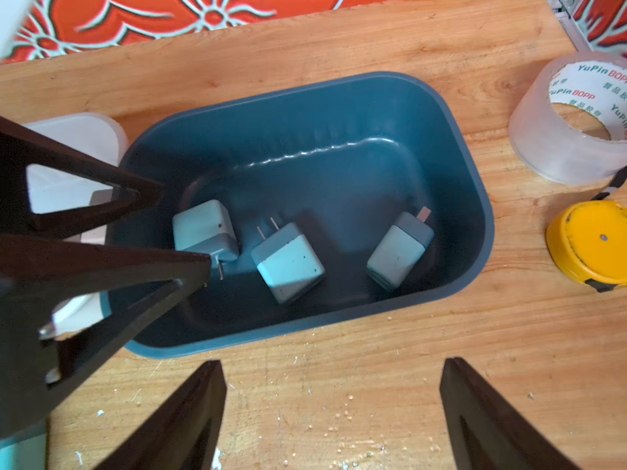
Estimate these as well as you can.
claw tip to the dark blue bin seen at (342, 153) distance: 20 cm
